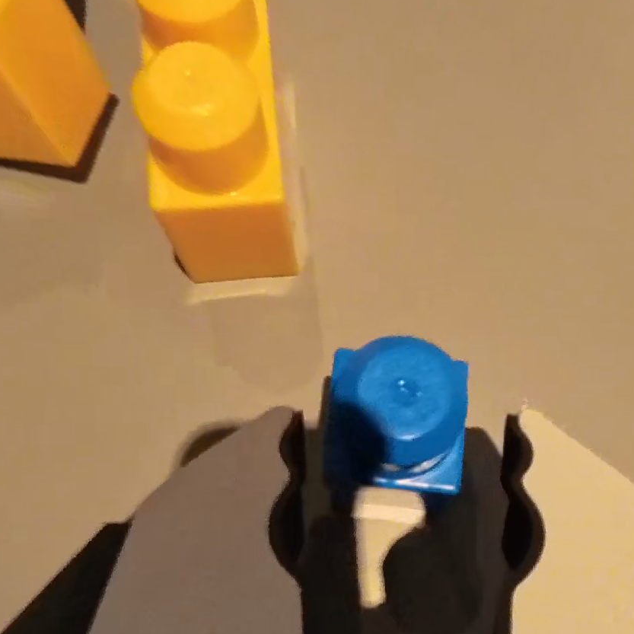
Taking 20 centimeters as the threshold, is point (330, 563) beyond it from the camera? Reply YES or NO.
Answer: NO
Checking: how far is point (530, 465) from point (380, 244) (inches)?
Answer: 4.3 inches
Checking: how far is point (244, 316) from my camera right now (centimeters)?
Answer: 18.9 centimeters
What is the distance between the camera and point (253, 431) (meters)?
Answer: 0.113 meters
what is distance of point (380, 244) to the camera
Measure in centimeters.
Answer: 19.6 centimeters
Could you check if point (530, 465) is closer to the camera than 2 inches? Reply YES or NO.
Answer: NO
